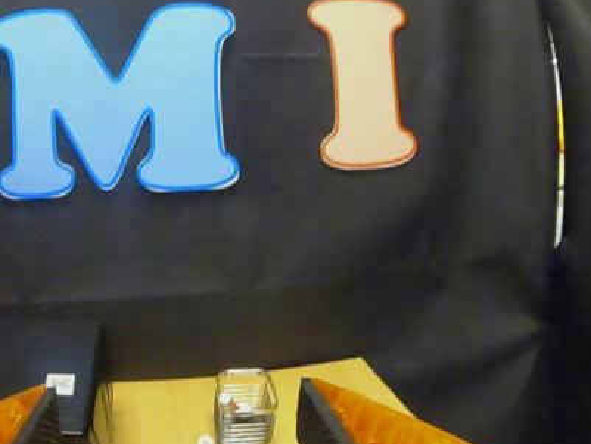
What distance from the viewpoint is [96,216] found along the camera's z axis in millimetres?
608

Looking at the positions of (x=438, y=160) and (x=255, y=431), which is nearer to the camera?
(x=255, y=431)

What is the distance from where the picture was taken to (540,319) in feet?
2.859

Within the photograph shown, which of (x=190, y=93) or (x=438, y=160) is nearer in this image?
(x=190, y=93)

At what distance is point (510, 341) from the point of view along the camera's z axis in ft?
2.830

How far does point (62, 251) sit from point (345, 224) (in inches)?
16.91

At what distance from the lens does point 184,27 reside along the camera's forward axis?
588mm

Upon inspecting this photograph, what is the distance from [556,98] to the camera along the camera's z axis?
0.789m

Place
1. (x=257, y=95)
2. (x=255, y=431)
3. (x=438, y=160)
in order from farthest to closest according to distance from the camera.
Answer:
(x=438, y=160) → (x=257, y=95) → (x=255, y=431)

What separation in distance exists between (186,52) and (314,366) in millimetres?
614

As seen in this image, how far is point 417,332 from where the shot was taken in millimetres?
832

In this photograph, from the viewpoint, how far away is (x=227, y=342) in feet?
2.393

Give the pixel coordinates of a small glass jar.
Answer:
(245, 407)

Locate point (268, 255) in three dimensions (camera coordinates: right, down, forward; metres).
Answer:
(-0.039, 0.058, 0.713)

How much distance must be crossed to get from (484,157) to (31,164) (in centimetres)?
72.6

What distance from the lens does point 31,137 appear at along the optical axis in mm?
547

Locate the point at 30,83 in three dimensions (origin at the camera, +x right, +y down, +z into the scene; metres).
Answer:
(-0.344, -0.211, 0.528)

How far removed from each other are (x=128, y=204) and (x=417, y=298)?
1.745 ft
